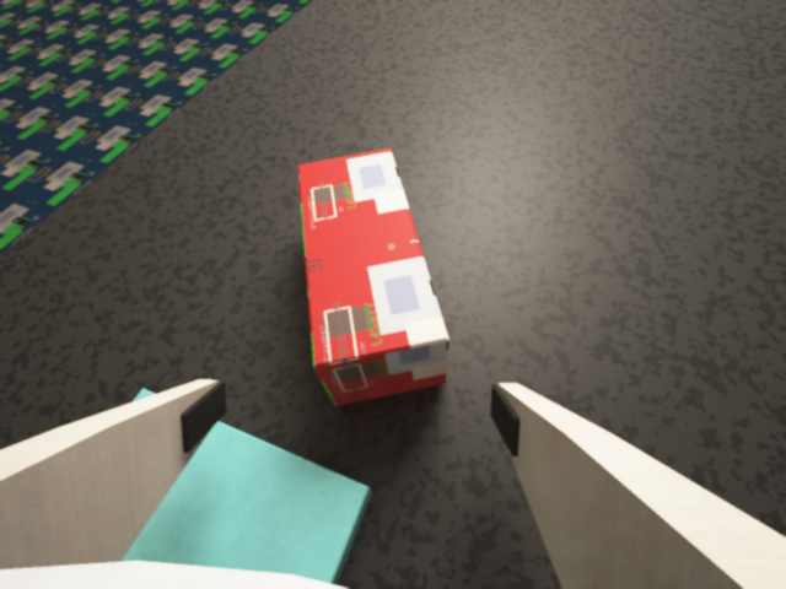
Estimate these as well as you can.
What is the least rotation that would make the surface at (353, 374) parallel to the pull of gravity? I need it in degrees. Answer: 0
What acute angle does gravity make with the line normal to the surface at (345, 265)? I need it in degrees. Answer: 0
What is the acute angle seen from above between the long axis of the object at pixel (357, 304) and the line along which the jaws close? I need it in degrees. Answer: 79
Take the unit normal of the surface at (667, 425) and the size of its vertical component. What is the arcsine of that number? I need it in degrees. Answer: 90
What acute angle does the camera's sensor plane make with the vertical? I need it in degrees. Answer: 55
